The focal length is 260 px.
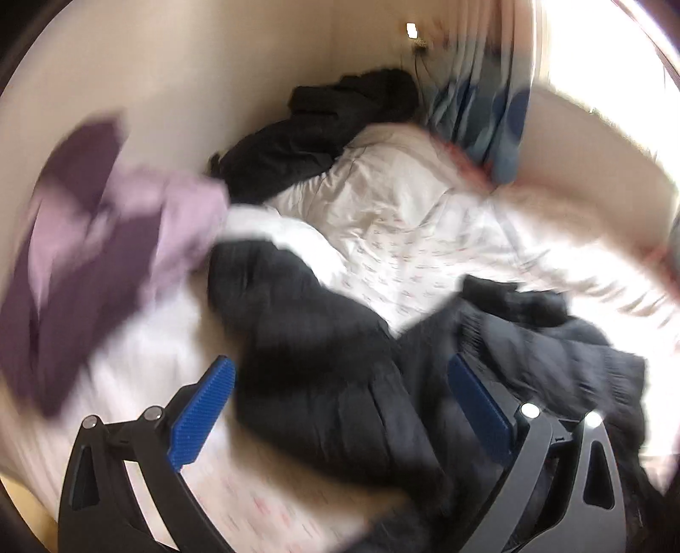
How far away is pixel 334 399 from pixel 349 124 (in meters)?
0.656

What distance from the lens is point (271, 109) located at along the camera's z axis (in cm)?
75.3

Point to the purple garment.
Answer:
(106,238)

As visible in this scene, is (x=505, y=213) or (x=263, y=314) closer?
(x=263, y=314)

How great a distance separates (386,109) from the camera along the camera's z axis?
702 mm

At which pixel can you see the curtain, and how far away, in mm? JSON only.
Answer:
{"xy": [489, 94], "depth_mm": 560}

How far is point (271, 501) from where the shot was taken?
0.202 m

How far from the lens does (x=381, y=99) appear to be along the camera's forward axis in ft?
2.268

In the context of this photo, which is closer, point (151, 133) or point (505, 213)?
point (151, 133)

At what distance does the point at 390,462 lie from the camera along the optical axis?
0.650ft

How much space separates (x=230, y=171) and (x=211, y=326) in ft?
1.462

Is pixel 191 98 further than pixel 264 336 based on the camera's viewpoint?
Yes

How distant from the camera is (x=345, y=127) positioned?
0.606 metres

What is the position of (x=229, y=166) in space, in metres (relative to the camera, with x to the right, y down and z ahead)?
(-0.269, -0.288, 0.555)

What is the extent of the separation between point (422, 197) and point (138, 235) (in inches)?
23.15

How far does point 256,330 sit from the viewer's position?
0.746 ft

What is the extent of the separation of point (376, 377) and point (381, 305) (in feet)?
0.605

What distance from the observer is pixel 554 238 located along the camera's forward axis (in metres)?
0.549

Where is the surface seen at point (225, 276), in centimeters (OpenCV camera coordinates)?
(-13.2, -1.1, 28.4)
